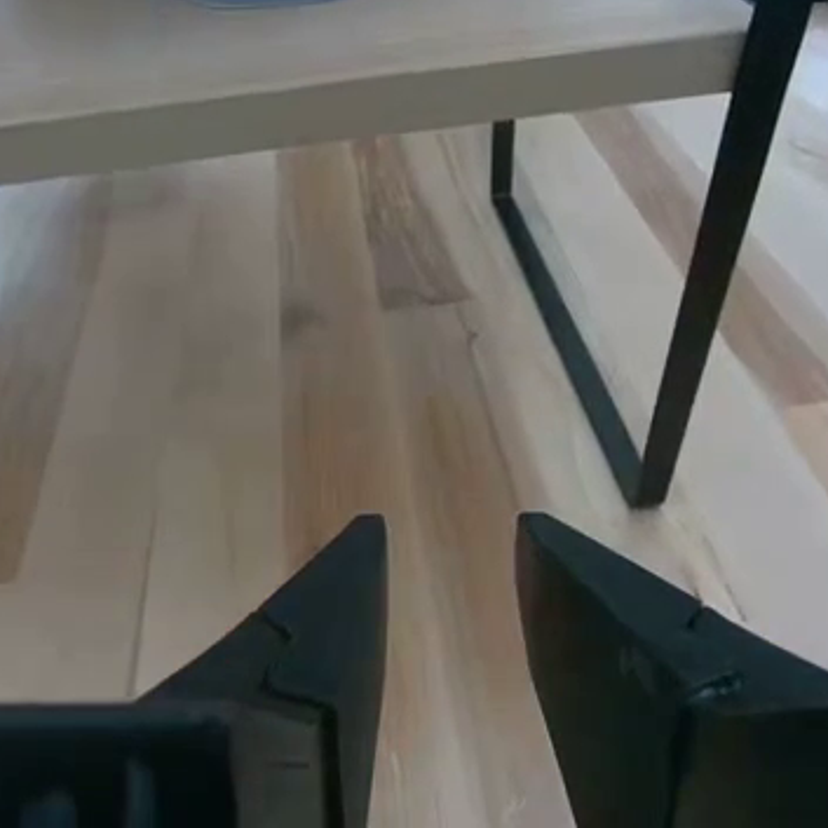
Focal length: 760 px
Input: For alignment with the shelf board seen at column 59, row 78, how much vertical motion in the tool frame does the gripper need?
Output: Up: 65 millimetres.
Input: left/right distance from the fingertips to the shelf board
Output: Left: 77 millimetres.
Input: At what distance from the camera does the shelf board appear?
Output: 158 millimetres.
